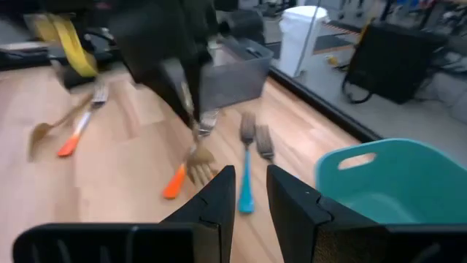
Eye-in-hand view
<question>Would a small rightward step of the gripper, as seen by the wrist camera, shrink its side-to-side gap to the orange-handled fork near column 101, row 92?</question>
<answer>No.</answer>
<question>Swiping the slim tan utensil near column 42, row 128 away from the gripper: right or left, from the camera's view?</question>
<answer>Left.</answer>
<question>Is the orange-handled fork near column 101, row 92 closer to the image's left edge than to its right edge?</question>
<answer>Yes.</answer>
<question>After a vertical flip (top swapped with bottom), which half of the image would the slim tan utensil near column 42, row 128 be in, right or left?</question>
<answer>Left.</answer>
